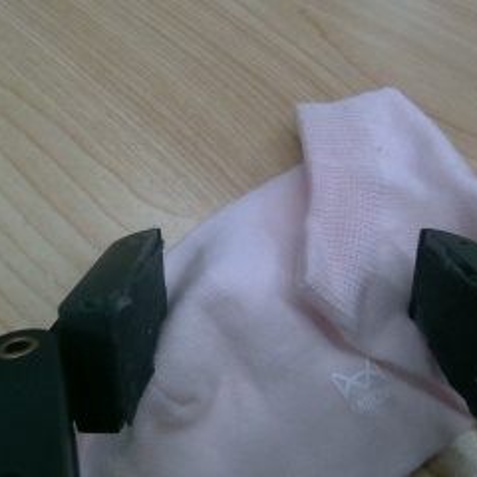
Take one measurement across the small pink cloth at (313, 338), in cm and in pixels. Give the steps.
Real size: about 7.1 cm
Edges: (193, 232), (438, 450)
Size in the image = sqrt((438 - 193)^2 + (450 - 232)^2) = 328 px
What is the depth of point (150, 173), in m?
0.128
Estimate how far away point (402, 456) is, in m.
0.090
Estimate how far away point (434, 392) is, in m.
0.083
